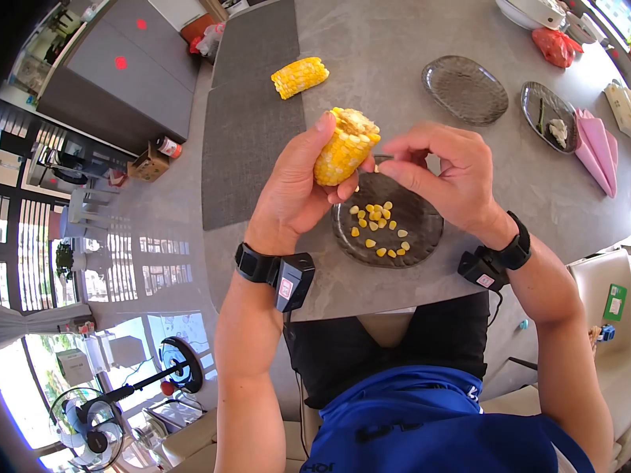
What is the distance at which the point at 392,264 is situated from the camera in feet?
0.974

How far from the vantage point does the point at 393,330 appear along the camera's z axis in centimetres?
55.8

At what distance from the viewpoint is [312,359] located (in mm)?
503

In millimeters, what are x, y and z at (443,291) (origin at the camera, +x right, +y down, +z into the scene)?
(170, 75, 286)

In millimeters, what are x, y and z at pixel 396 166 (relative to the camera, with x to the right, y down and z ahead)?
(68, -60, 194)

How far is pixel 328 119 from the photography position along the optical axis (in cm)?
18.4

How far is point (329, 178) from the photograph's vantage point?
233 mm

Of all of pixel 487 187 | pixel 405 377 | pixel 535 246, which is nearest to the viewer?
pixel 487 187

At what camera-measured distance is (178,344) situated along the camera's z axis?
1350 mm

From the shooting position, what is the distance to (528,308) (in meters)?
0.228

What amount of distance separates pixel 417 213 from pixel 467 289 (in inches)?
5.01

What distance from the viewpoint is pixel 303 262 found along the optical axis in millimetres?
247

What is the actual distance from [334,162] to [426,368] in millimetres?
433

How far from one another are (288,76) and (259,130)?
10.1 cm

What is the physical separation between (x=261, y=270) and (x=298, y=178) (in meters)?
0.112

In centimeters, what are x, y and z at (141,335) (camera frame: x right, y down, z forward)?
(-226.5, 124.5, 232.5)

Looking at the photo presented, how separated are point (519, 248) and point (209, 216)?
44.0 cm

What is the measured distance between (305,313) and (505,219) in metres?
0.283

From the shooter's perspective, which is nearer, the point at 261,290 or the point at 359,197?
the point at 261,290

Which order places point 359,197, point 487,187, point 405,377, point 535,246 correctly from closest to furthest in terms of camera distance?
point 487,187 → point 535,246 → point 359,197 → point 405,377

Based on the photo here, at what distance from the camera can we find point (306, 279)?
250 mm
